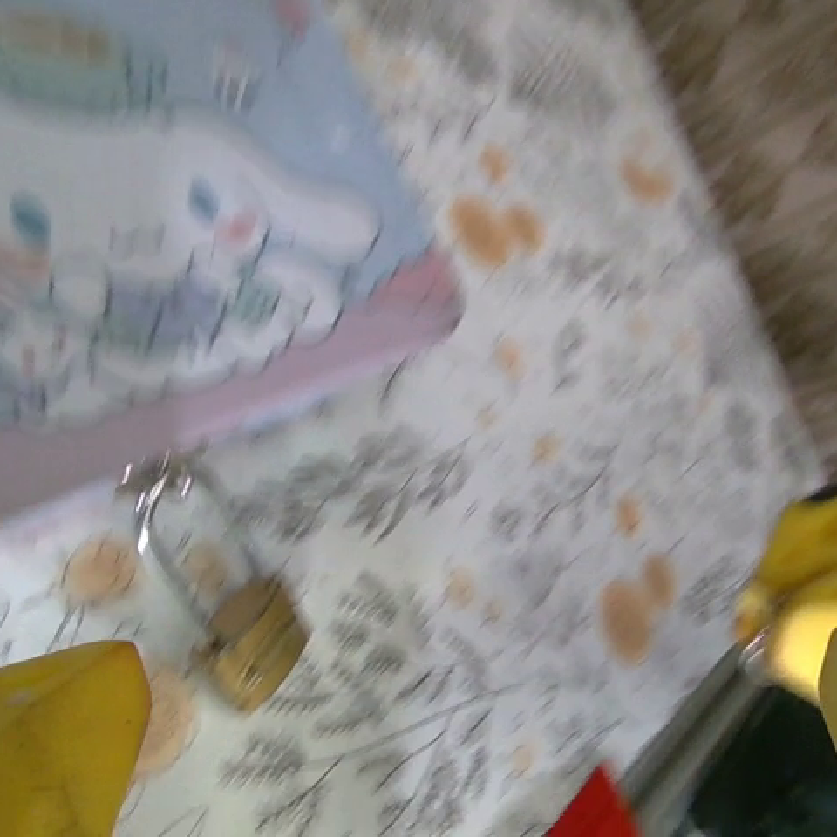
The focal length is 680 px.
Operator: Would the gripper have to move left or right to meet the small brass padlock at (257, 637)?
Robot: left
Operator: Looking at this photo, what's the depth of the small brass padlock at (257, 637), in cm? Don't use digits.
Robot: eighteen centimetres
